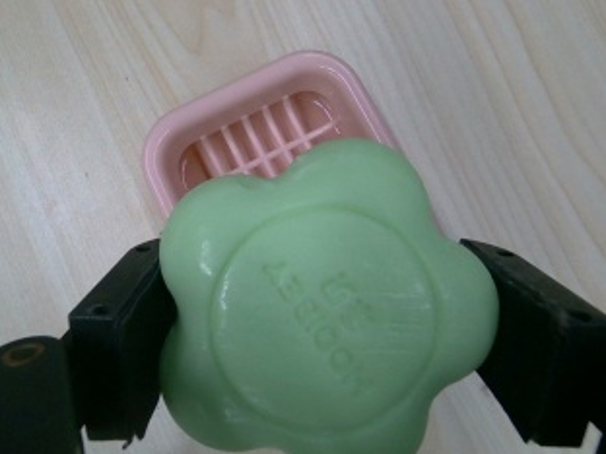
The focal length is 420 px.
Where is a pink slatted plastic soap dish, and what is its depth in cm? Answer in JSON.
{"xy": [253, 132], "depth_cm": 15.7}
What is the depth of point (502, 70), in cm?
18.1
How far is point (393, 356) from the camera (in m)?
0.07
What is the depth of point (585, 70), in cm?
18.1
